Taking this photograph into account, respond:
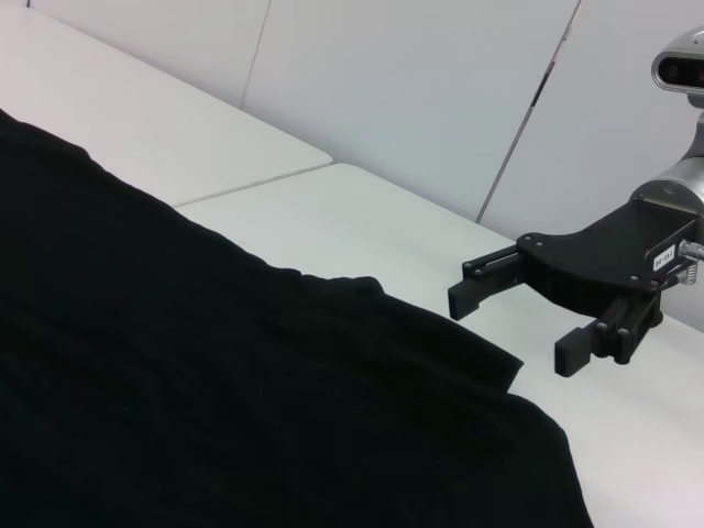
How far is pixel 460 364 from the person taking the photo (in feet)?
1.635

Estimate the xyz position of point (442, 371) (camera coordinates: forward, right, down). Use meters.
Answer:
(0.473, 0.069, 0.073)

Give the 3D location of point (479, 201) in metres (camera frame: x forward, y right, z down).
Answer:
(0.896, 0.180, -0.089)

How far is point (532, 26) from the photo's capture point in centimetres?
80.9

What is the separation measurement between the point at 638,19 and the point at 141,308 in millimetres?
646

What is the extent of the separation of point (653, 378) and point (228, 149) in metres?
0.521

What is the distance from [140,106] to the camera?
821 millimetres

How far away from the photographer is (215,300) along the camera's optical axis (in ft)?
1.565

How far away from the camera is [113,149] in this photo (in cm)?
67.1

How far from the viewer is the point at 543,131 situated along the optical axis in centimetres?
83.9

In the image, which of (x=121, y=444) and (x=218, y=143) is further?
(x=218, y=143)

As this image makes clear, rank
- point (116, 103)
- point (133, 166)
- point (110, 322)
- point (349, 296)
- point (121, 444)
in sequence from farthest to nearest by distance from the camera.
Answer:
1. point (116, 103)
2. point (133, 166)
3. point (349, 296)
4. point (110, 322)
5. point (121, 444)

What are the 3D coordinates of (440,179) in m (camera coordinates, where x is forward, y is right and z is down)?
(0.907, 0.130, -0.120)

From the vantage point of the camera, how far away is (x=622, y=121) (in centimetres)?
80.3

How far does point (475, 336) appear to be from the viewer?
523 millimetres

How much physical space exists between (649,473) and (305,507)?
0.278 meters

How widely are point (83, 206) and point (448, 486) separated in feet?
1.144

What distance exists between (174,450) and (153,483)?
0.080 feet

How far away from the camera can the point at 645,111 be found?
0.791m

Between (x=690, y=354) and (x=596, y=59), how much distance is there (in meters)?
0.352

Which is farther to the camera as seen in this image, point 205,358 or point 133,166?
point 133,166

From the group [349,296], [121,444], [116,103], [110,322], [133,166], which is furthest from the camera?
[116,103]

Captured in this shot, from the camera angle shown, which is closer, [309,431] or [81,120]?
[309,431]
